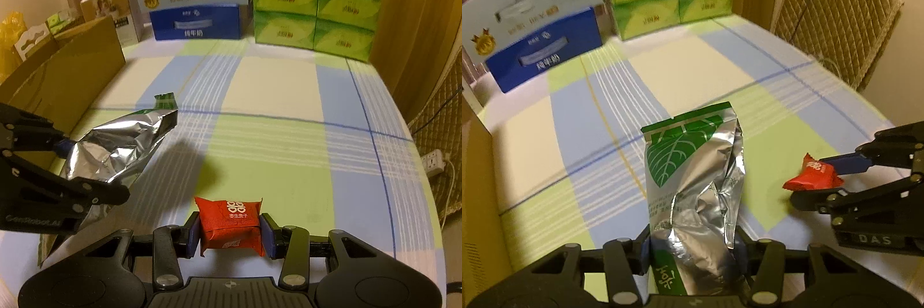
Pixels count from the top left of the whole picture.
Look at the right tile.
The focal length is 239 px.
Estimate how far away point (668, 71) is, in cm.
34.8
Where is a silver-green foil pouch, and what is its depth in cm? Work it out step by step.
Location: (694, 192)
Edges: (647, 203), (741, 196)
Size in pixels = sqrt((741 - 647)^2 + (203 - 196)^2) = 94 px
Actual size: about 5.6 cm
Depth = focal length * actual size / size in pixels = 239 * 5.6 / 94 = 14.2 cm
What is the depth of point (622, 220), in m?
0.224
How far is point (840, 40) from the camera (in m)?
0.610
